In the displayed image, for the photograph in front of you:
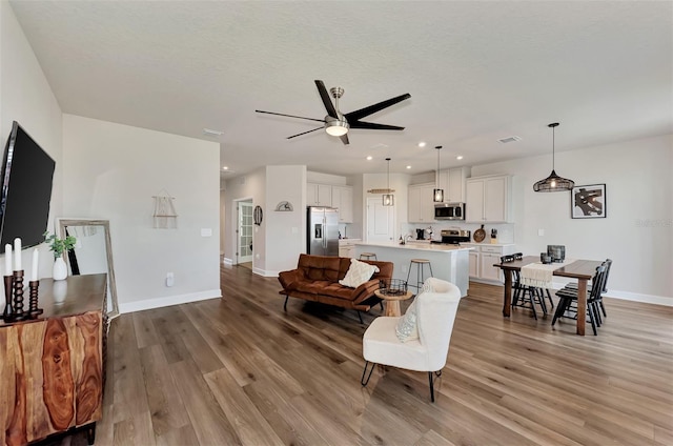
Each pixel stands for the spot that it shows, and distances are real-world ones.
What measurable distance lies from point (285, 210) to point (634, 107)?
235 inches

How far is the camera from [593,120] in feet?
12.9

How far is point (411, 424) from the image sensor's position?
193 centimetres

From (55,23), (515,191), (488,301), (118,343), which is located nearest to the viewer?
(55,23)

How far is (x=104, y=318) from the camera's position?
7.84 ft

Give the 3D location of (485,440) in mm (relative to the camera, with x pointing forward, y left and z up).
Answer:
(1787, -930, -1357)

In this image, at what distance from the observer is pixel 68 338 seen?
171 cm

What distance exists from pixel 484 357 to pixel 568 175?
4.64 meters

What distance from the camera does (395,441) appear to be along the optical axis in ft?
5.84

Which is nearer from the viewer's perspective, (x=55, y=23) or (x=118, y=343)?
(x=55, y=23)

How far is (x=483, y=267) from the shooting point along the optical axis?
6.28 meters

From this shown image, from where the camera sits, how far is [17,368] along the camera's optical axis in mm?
1567

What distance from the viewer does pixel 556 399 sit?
2.19 meters

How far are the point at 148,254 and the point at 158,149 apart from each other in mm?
1620

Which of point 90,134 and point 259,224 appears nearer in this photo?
point 90,134

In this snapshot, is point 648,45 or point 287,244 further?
point 287,244

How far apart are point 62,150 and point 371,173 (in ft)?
20.5

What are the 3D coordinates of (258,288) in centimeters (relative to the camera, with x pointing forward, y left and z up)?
(567, 155, -130)

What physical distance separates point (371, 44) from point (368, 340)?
2.35 m

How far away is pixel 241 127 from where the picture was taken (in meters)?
4.20

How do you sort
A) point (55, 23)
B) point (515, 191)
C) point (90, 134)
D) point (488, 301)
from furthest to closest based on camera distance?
point (515, 191) > point (488, 301) > point (90, 134) > point (55, 23)

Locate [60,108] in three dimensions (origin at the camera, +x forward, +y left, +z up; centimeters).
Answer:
(351, 339, 140)

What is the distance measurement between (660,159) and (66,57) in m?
7.94
